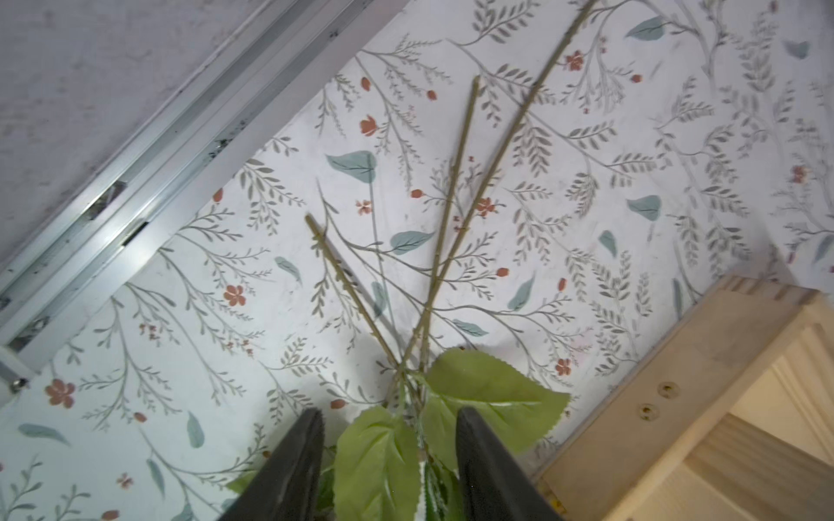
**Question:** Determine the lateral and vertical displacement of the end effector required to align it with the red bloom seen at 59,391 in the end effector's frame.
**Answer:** 21.9 centimetres left / 7.0 centimetres down

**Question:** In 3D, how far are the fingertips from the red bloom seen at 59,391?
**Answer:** roughly 24.0 centimetres

